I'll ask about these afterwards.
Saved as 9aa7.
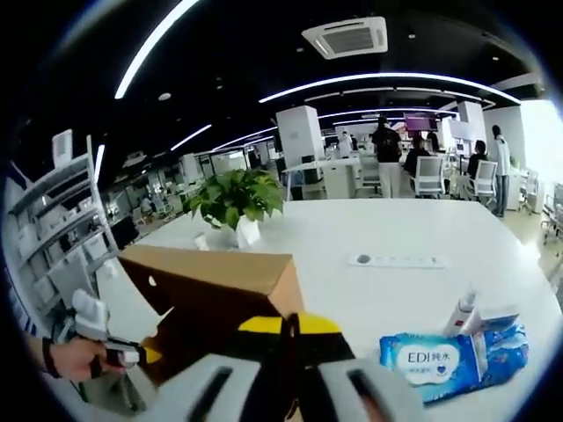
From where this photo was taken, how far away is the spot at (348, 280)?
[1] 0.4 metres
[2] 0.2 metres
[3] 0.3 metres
1
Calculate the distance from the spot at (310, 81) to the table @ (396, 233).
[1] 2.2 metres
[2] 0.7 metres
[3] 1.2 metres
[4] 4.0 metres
4
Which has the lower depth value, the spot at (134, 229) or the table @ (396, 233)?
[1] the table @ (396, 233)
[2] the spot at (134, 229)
1
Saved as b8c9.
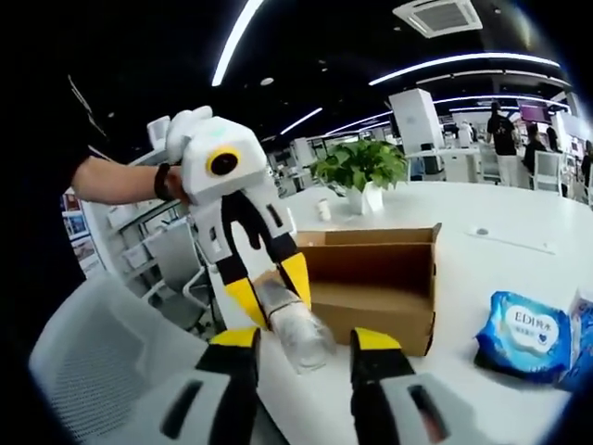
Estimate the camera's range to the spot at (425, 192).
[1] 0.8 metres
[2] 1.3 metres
1
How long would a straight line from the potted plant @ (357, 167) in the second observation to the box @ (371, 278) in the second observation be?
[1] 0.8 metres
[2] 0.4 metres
2
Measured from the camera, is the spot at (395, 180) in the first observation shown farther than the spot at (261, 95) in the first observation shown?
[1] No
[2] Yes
1
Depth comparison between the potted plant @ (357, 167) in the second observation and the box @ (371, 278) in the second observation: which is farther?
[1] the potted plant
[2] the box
1
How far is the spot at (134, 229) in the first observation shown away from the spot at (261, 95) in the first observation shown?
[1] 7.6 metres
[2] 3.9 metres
2
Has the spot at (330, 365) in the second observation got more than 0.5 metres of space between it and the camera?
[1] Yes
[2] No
2
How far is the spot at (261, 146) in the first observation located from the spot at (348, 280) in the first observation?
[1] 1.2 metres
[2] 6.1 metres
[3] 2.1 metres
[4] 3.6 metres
2
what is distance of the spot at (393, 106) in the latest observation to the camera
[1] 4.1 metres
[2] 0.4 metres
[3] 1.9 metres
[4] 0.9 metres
1
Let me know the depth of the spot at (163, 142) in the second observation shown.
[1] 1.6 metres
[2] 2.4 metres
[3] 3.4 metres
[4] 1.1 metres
1
